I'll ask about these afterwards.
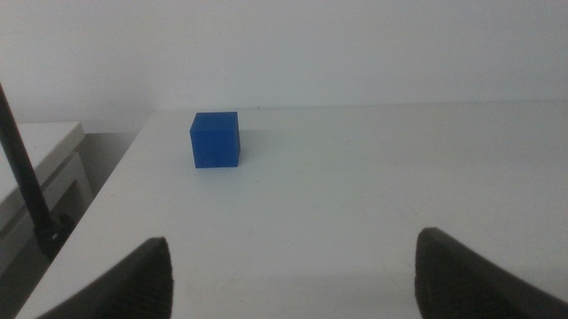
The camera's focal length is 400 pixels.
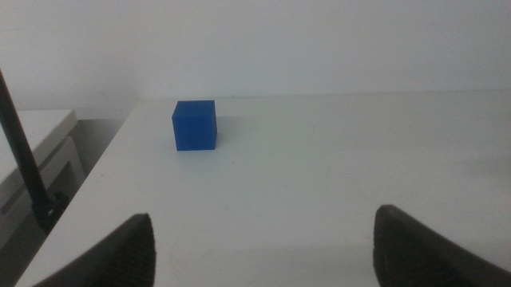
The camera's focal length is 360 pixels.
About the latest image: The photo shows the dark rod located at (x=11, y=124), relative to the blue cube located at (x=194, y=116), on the left.
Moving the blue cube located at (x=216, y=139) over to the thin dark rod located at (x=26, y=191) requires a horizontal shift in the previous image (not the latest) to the left.
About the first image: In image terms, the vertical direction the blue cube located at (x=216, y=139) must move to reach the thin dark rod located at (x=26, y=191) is down.
